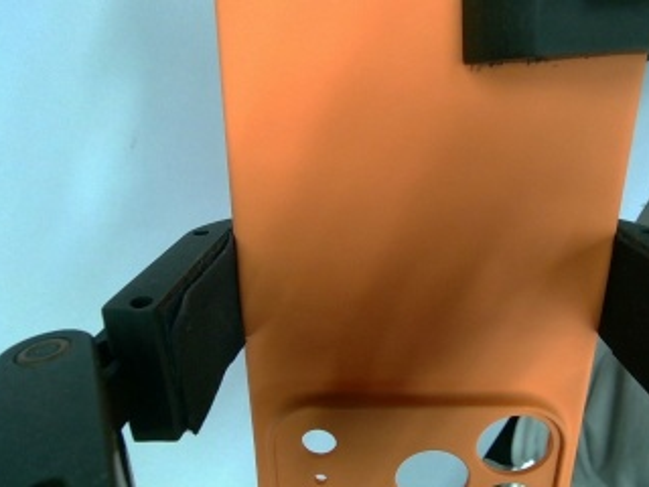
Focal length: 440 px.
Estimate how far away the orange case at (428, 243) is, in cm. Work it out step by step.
Actual size ≈ 6.8 cm
Edge pixels: (238, 243), (609, 243)
Size in pixels = 609 − 238 = 371 px
Depth = focal length × actual size / size in pixels = 440 × 6.8 / 371 = 8.1 cm
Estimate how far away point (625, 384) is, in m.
0.263
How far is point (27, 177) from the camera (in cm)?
13.1
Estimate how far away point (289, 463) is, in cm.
9.0
